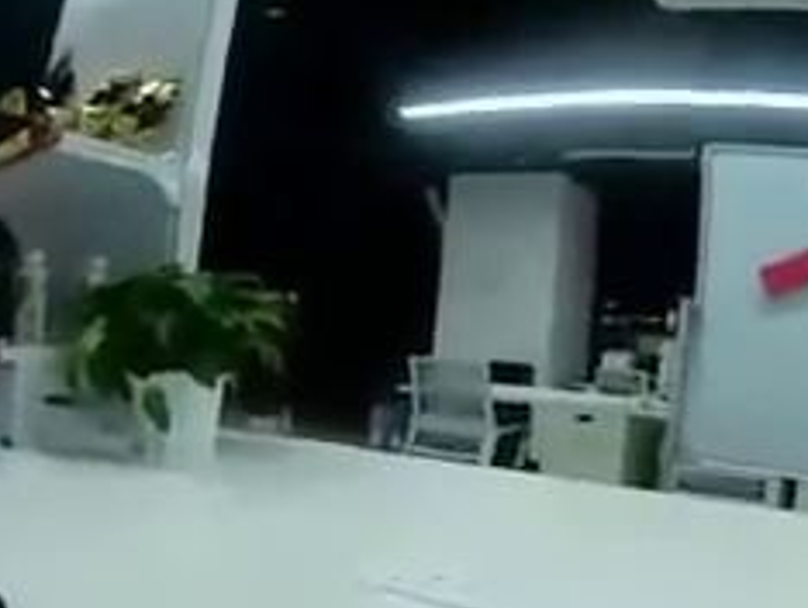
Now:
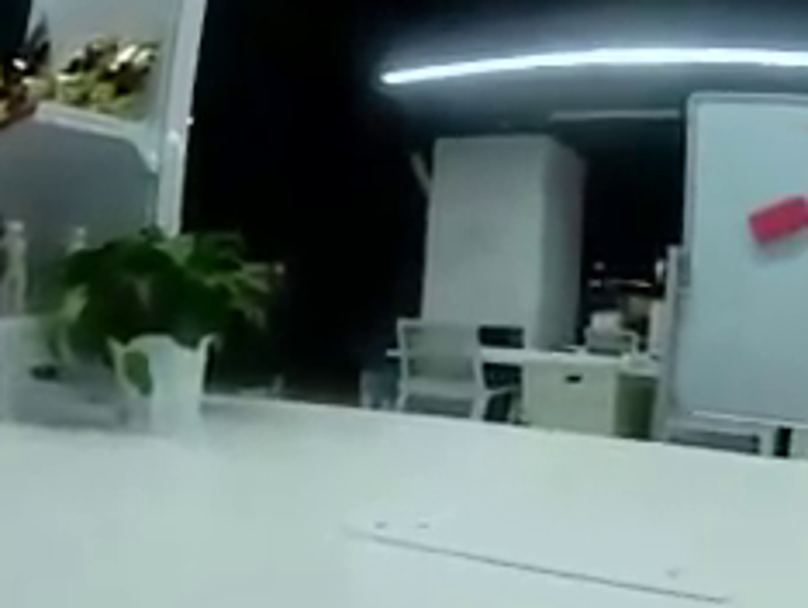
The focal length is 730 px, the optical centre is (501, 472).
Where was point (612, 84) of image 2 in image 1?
[627, 124]
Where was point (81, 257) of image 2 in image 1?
[101, 291]
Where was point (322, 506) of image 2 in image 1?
[338, 555]
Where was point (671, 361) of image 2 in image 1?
[680, 406]
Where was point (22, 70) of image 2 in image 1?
[46, 100]
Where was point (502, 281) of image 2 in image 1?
[514, 318]
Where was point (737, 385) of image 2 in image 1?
[745, 432]
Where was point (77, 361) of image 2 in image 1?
[94, 392]
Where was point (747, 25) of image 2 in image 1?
[763, 69]
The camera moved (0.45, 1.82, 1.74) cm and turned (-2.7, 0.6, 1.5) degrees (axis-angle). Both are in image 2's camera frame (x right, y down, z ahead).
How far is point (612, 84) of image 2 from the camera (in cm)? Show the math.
In image 1: (627, 124)
Lens distortion: too large to triangulate
Depth ~ 450.0 cm
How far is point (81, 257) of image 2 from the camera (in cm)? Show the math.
In image 1: (101, 291)
Lens distortion: too large to triangulate
Depth ~ 92.4 cm
